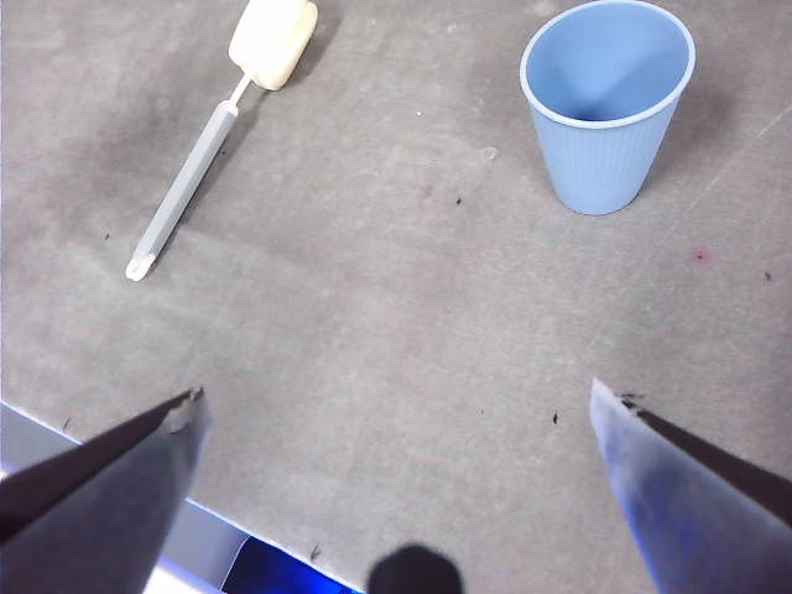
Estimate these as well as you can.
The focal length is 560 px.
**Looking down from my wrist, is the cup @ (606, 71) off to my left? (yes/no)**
no

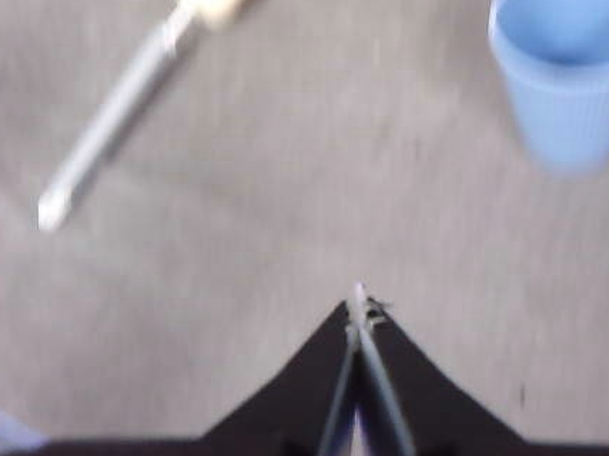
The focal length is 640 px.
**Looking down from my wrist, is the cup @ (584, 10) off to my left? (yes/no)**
no

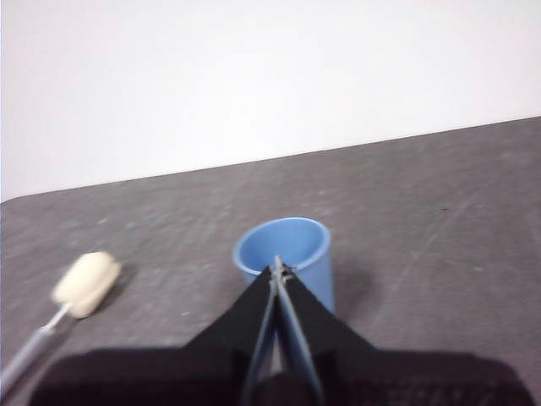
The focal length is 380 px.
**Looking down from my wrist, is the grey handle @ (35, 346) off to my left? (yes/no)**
yes

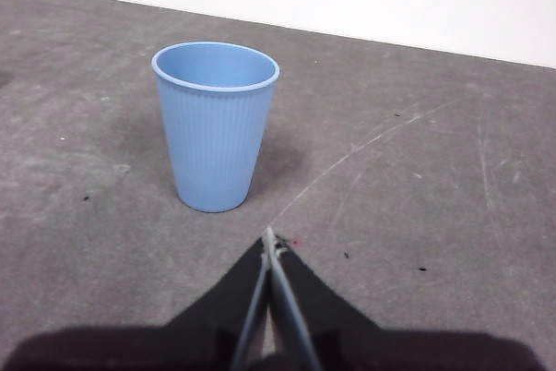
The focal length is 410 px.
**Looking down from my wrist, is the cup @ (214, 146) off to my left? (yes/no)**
yes

